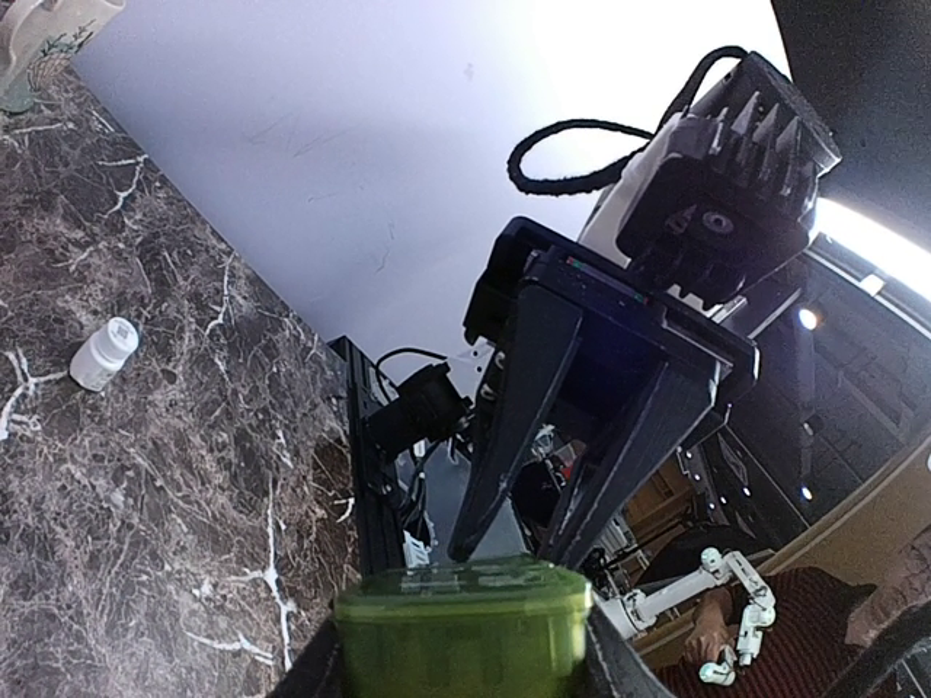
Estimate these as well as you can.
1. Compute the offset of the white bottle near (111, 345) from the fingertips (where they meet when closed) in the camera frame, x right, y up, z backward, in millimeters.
(-213, 57, -166)
